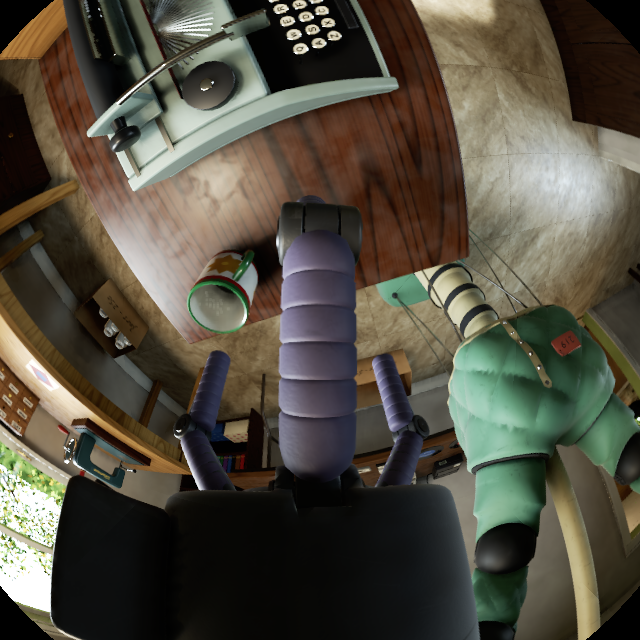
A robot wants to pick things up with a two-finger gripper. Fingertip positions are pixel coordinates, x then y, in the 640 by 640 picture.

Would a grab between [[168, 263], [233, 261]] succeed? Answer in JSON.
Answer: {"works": false, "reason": "slips"}

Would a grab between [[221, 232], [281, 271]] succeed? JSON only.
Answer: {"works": false, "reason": "off_balance"}

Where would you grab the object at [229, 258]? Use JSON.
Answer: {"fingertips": [[196, 273], [254, 308]]}

